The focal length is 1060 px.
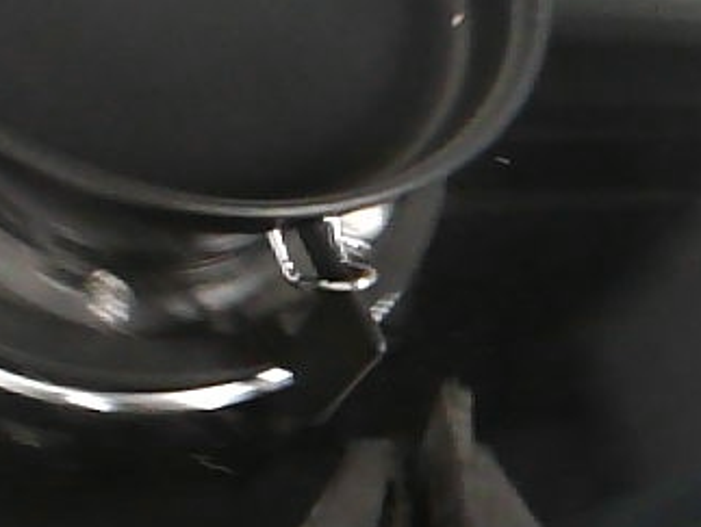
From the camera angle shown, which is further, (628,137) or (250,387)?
(628,137)

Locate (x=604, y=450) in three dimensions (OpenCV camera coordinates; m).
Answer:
(0.075, 0.055, 0.310)

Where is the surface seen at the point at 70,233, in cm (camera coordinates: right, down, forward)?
(-6.8, -0.7, 26.6)

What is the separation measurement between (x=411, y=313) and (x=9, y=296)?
0.364 feet

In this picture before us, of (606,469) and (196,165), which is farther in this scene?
(606,469)

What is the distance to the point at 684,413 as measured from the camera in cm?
32.3

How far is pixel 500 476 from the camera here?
10.6 cm

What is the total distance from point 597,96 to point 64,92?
0.683 feet

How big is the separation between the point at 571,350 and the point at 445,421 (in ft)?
0.705

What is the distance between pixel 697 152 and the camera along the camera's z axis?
377mm

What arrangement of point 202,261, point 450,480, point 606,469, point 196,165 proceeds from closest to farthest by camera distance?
point 450,480 < point 196,165 < point 202,261 < point 606,469

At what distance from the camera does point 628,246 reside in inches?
13.71

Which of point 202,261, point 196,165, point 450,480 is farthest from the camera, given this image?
point 202,261

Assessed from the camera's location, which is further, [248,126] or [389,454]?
[248,126]

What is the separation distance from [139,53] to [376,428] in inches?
4.61

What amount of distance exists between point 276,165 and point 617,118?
176 mm

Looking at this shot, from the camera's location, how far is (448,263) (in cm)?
32.6

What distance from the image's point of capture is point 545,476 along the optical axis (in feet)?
0.986

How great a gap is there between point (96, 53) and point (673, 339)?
0.649ft

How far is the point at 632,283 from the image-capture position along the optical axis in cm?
34.2

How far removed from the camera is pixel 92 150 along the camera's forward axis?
0.229m

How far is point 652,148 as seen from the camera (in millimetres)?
372

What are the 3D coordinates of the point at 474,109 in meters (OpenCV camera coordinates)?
(0.030, -0.037, 0.254)
